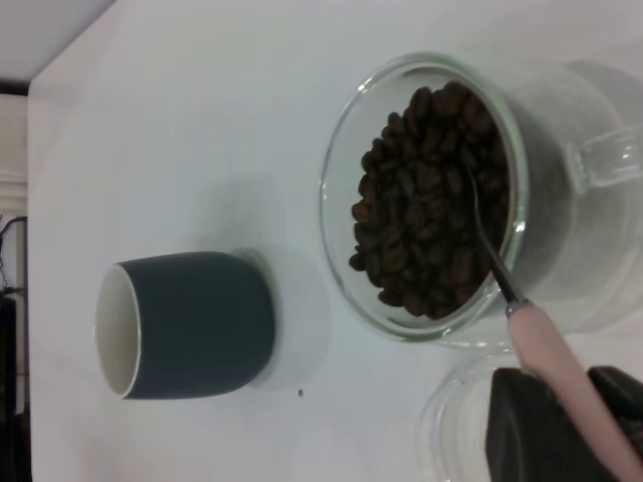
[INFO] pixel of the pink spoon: (560,378)
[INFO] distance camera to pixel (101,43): 64.7 cm.
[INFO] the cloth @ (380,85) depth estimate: Cloth not found.
